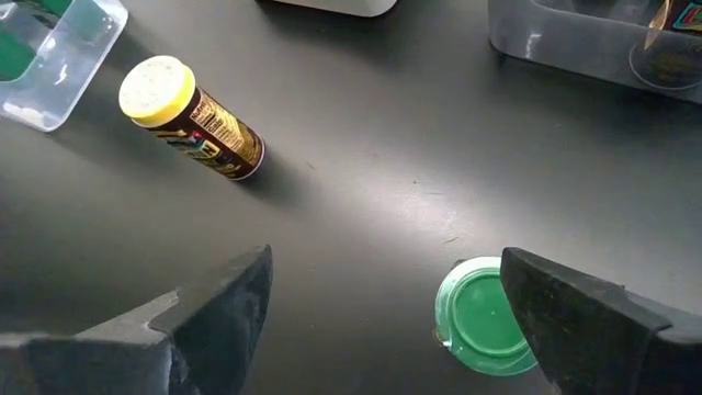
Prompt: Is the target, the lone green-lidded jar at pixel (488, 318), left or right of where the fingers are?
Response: right

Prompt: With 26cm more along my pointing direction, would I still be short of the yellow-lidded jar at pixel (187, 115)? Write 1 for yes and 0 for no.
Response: 0

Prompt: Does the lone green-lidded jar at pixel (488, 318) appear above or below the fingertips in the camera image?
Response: below

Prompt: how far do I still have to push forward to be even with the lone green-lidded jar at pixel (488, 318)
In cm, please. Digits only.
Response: 1.6

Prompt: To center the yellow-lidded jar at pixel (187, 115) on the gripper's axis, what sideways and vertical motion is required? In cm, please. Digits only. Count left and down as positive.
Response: [12.3, -2.5]

